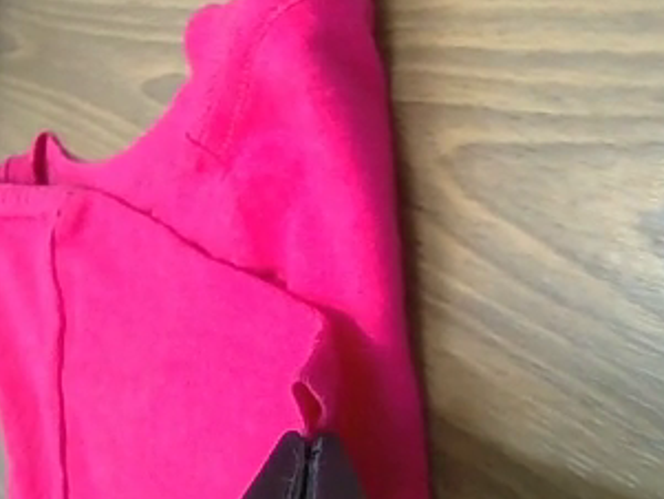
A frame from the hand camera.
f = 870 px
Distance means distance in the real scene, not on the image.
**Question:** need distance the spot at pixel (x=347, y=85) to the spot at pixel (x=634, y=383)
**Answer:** 75mm

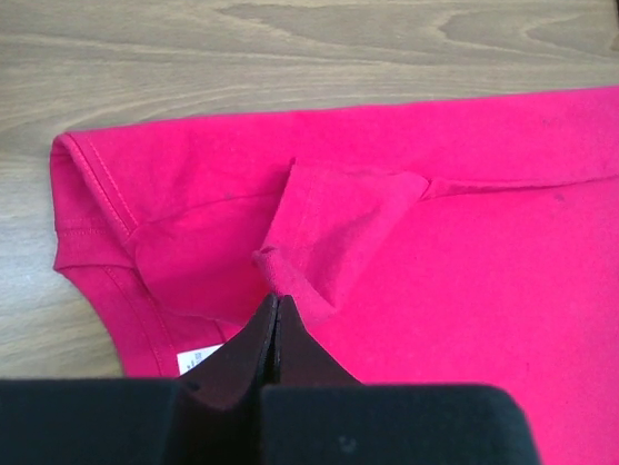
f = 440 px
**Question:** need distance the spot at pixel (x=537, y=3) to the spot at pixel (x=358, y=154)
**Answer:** 274mm

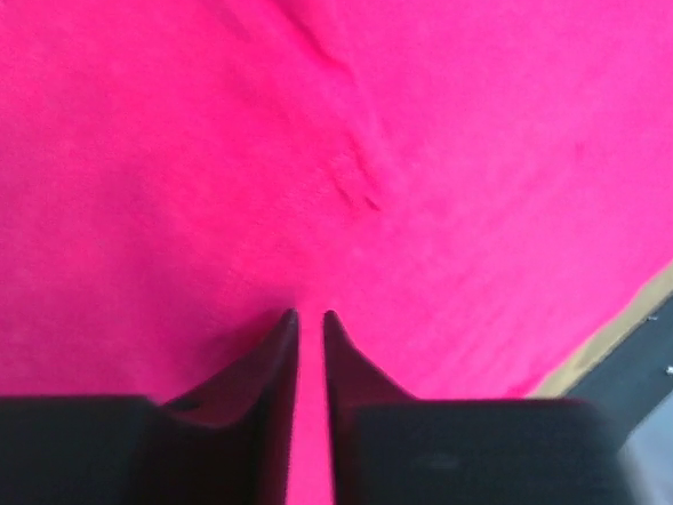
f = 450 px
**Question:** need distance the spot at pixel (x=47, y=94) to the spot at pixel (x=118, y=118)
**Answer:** 15mm

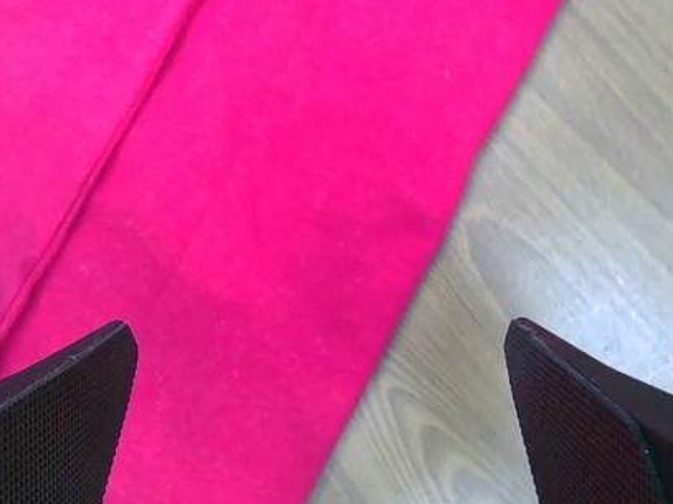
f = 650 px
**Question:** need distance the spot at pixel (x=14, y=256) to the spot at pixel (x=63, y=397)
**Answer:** 216mm

